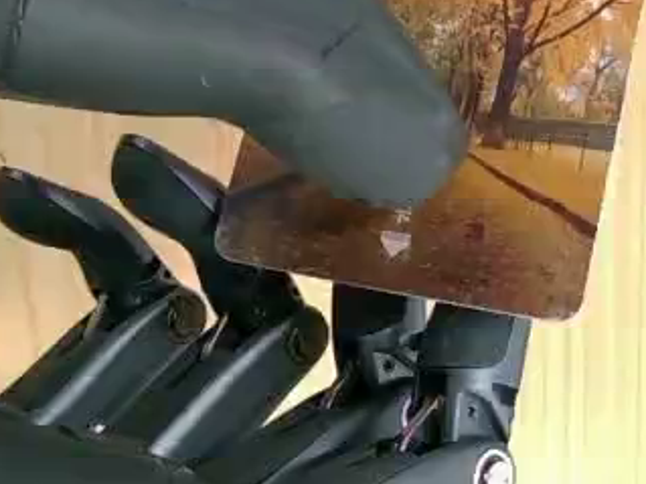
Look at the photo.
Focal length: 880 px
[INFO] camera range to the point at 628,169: 27 cm
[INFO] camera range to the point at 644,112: 27 cm
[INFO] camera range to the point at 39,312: 22 cm
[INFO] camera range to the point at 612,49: 12 cm
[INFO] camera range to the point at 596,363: 28 cm
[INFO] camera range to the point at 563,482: 28 cm
